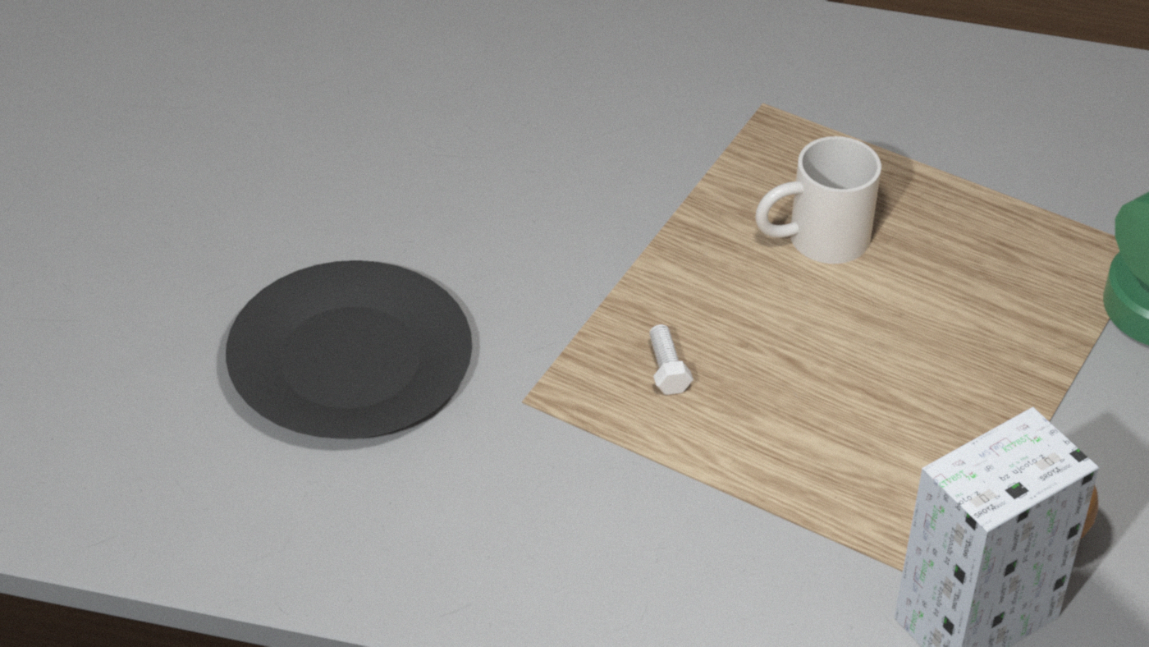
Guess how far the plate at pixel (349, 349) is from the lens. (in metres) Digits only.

1.80

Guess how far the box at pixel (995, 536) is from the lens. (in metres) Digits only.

1.49

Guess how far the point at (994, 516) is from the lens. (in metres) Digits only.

1.49

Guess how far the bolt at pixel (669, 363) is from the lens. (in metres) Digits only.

1.76

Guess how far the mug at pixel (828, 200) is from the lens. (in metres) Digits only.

1.83

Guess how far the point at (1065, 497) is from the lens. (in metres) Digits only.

1.52

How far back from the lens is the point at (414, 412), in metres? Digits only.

1.74

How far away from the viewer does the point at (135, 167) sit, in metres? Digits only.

1.95

